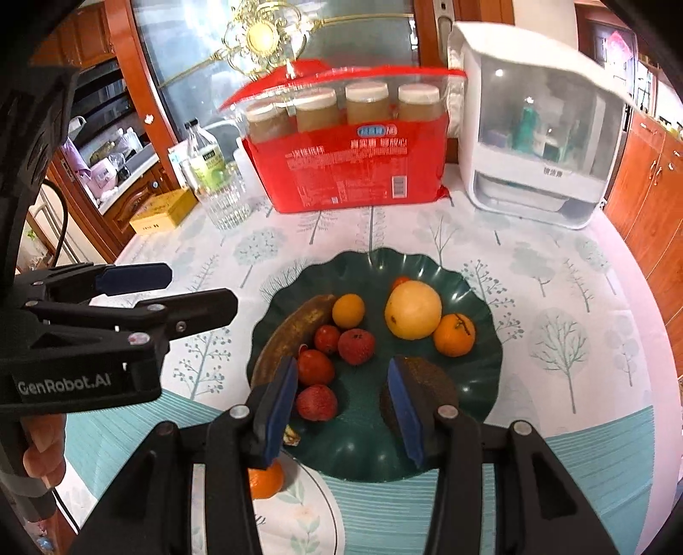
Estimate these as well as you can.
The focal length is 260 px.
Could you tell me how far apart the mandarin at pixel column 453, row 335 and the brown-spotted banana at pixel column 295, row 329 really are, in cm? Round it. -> 14 centimetres
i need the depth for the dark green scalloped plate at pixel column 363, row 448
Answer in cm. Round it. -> 19 centimetres
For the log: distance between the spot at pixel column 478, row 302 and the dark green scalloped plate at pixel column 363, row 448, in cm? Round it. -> 17 centimetres
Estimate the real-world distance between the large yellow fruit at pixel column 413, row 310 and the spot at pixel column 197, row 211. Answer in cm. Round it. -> 52 centimetres
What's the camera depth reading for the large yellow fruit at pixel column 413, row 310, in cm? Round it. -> 21 centimetres
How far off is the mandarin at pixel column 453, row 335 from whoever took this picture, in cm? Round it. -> 21 centimetres
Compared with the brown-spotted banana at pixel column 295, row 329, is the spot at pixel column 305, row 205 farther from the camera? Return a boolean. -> True
